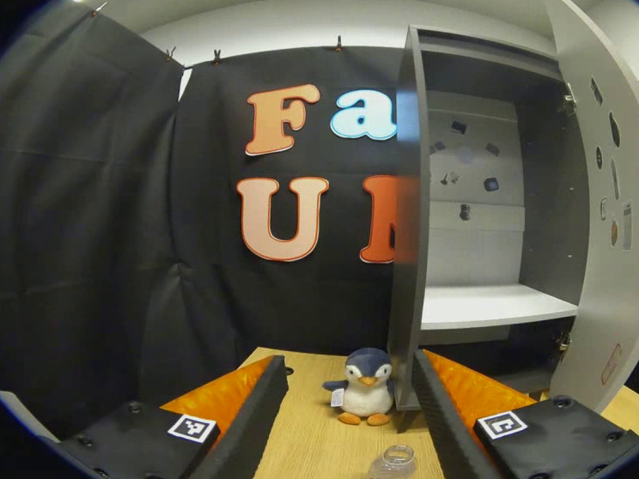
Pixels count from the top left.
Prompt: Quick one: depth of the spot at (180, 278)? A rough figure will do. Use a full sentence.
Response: The depth of the spot at (180, 278) is 95 centimeters.

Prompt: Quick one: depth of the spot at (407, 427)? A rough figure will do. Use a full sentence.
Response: The depth of the spot at (407, 427) is 48 centimeters.

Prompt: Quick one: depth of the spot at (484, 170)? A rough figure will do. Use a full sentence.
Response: The depth of the spot at (484, 170) is 66 centimeters.

